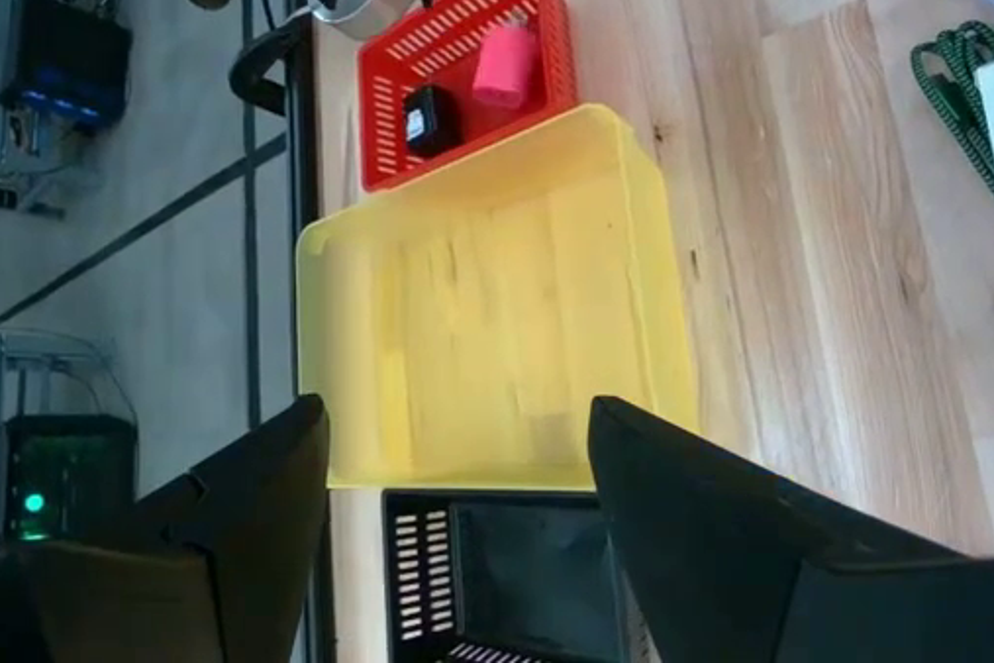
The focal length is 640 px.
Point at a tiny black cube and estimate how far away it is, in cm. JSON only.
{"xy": [434, 134], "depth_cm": 43.3}
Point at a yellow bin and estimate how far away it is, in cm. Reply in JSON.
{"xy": [491, 310], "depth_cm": 42.3}
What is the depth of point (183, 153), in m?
2.667
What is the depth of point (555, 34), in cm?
36.2
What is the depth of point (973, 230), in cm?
25.6
